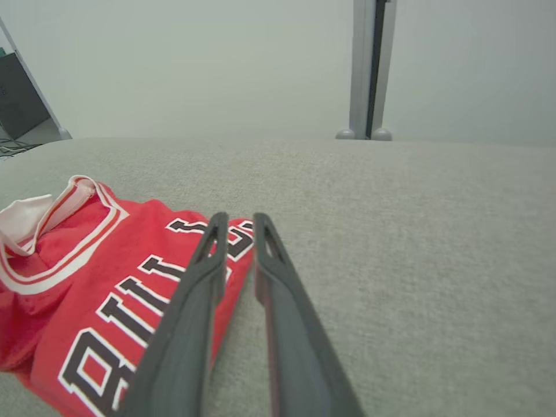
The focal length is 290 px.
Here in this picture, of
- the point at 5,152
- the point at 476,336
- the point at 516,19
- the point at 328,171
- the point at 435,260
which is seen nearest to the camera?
the point at 476,336

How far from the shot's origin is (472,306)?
16.6cm

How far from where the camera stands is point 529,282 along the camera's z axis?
175mm

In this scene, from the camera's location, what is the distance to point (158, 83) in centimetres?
67.6

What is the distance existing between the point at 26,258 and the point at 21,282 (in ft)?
0.11

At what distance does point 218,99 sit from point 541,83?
0.59 metres

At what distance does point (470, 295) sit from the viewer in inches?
6.71

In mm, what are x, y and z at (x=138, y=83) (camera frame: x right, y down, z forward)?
(-361, -327, 694)

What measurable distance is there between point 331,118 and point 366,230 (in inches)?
17.84

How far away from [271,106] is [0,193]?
0.51m

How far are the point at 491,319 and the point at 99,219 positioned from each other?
268 mm

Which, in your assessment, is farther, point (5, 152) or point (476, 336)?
point (5, 152)

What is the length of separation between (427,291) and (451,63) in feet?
1.60

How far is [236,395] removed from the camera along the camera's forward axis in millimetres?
138

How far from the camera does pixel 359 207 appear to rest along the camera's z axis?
24.0cm

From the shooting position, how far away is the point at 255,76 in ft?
1.98

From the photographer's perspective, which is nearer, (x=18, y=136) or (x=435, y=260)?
(x=435, y=260)

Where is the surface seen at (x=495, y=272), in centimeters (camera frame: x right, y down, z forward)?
(12.9, 3.8, 18.2)

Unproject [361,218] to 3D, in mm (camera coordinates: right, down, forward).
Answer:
(64, 7, 229)

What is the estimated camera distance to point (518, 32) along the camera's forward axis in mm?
453

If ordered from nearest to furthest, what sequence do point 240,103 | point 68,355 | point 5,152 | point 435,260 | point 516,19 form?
point 68,355 < point 435,260 < point 516,19 < point 240,103 < point 5,152

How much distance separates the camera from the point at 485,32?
46.5 cm

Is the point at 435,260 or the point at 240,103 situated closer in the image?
the point at 435,260
